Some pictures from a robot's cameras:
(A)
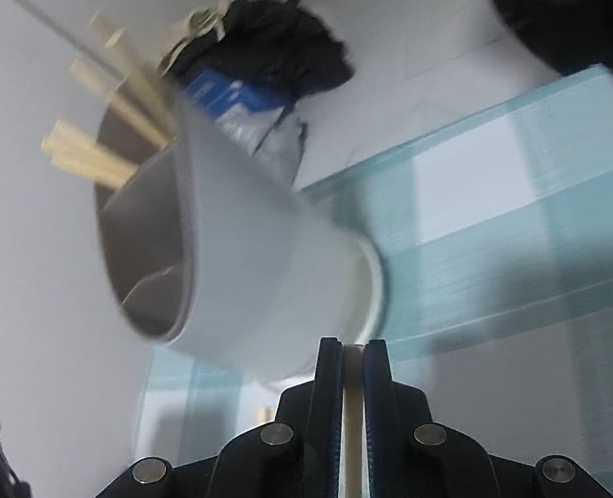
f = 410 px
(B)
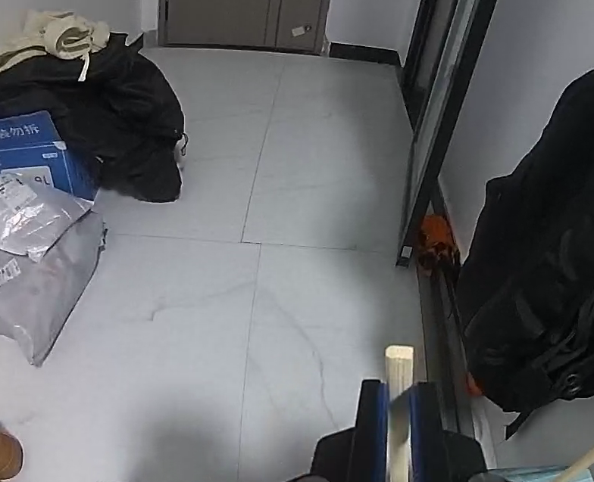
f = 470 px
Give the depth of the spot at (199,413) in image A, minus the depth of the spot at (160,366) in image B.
-0.593 m

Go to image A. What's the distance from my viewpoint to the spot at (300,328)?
0.201 m

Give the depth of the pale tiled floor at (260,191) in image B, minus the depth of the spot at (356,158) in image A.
0.304 m

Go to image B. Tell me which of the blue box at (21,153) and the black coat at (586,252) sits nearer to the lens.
The black coat

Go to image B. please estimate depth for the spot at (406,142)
1.639 m

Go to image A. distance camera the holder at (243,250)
0.176 m

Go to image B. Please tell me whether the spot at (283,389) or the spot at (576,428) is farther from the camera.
The spot at (283,389)

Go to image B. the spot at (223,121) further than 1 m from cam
Yes

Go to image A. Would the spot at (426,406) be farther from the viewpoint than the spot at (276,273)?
No

